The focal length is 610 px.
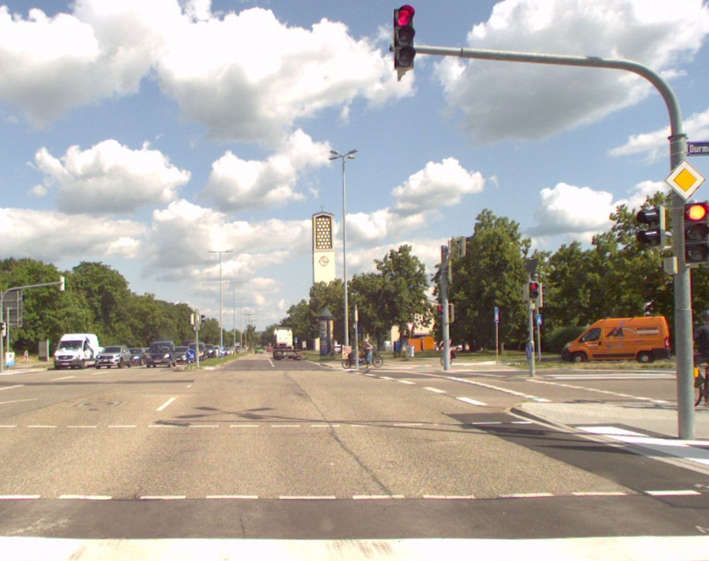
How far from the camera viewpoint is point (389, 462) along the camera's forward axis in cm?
742

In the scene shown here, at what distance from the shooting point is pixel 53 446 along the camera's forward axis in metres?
7.78

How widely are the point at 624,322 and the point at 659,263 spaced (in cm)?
464

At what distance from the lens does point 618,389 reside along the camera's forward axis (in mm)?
16780

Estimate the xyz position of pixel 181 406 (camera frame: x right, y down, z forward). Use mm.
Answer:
(-3800, 2703, 12716)

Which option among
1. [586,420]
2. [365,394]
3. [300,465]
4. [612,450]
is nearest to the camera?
[300,465]

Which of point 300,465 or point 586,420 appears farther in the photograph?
point 586,420

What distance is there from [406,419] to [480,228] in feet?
165

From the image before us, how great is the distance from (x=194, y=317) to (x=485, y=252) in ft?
102

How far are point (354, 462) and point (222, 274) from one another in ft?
169

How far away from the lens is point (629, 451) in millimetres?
8401

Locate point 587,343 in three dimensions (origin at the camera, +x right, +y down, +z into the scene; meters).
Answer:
(12.00, 3.46, 35.45)

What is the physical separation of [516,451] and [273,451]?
3.17 m

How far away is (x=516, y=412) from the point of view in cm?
1220

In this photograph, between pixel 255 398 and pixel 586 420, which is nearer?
pixel 586 420

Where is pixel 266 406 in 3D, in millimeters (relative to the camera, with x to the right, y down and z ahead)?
(-1989, 2713, 13154)

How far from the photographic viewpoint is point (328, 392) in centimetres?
1644

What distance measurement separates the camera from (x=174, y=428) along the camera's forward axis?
381 inches

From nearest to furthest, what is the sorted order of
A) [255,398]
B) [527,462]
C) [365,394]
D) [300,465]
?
[300,465], [527,462], [255,398], [365,394]

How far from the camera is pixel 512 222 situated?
60.3m

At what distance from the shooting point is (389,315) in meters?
55.1

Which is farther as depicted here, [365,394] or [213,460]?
[365,394]

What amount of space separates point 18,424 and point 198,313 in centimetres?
2506
